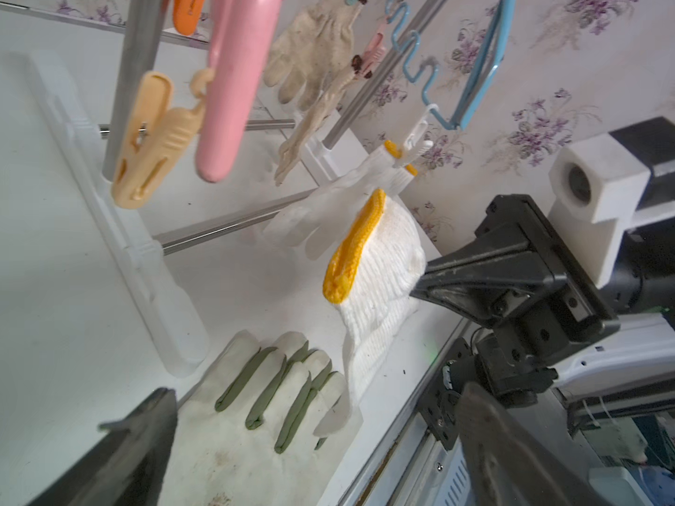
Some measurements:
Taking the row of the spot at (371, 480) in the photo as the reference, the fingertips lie above it.
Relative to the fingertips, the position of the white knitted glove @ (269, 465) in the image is lower.
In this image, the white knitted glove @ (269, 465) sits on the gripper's left.
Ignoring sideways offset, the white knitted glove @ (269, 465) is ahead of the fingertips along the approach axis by 106 mm.
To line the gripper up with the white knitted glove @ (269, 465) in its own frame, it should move 46 mm to the left and 238 mm down.
